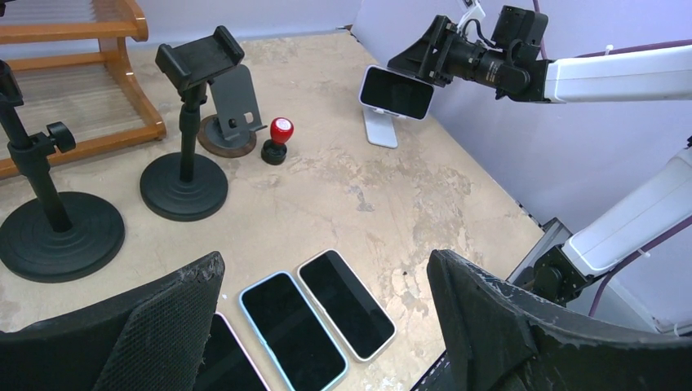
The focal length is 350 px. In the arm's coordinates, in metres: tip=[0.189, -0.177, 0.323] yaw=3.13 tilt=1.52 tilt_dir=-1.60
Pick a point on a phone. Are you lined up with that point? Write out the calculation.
Phone: at (301, 346)
Where the gripper would land, going straight down: below the image
Error right in the image ≈ 0.062 m
Error up in the image ≈ 0.053 m
Image right, in the arm's axes = (cos(yaw), sin(yaw)) = (cos(3.13), sin(3.13)) = (-1.000, 0.012)
Image up, in the arm's axes = (-sin(yaw), cos(yaw)) = (-0.012, -1.000)
Move = error right * image right + error up * image up = 0.062 * (-1.000, 0.012) + 0.053 * (-0.012, -1.000) = (-0.063, -0.052) m
New position = tip + move = (0.189, -0.177) + (-0.063, -0.052) = (0.126, -0.229) m
Length of the move = sqrt((-0.063)^2 + (-0.052)^2) = 0.082 m
Lined up (within 0.02 m)? 0.082 >= 0.02, so no
